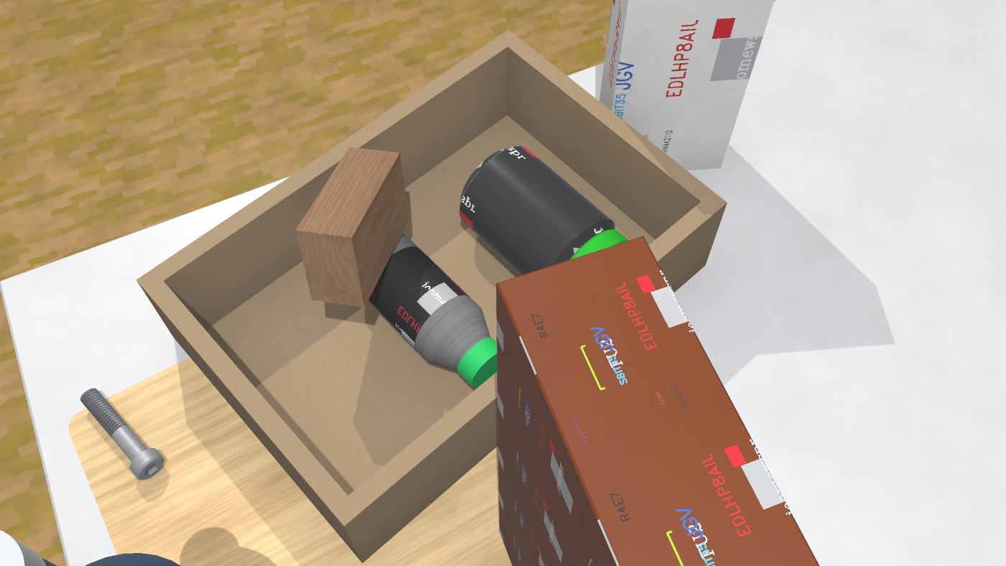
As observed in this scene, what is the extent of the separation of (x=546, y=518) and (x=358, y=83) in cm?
142.8

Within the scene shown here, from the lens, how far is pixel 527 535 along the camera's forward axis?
44.4 cm

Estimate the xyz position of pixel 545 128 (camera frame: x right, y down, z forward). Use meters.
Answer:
(0.031, -0.111, 0.692)

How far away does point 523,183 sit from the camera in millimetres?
612

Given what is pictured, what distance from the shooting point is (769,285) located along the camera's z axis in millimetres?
654

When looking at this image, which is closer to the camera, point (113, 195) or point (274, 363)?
point (274, 363)

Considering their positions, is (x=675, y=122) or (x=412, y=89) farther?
(x=412, y=89)

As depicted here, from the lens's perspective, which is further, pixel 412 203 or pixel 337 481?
pixel 412 203

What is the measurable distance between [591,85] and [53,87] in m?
1.298

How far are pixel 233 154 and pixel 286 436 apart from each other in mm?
1191

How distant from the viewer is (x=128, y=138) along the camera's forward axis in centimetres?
164.0

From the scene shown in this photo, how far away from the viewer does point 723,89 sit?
0.629 m

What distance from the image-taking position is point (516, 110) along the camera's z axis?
71.0cm

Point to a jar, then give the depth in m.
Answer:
[532, 212], 0.604 m

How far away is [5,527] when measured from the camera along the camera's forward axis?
1.301 m

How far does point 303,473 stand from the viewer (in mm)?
509

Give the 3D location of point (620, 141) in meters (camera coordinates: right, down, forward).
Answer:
(0.077, -0.092, 0.627)

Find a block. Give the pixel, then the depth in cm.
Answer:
(353,227), 53.7 cm

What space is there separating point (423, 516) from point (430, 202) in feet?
0.743
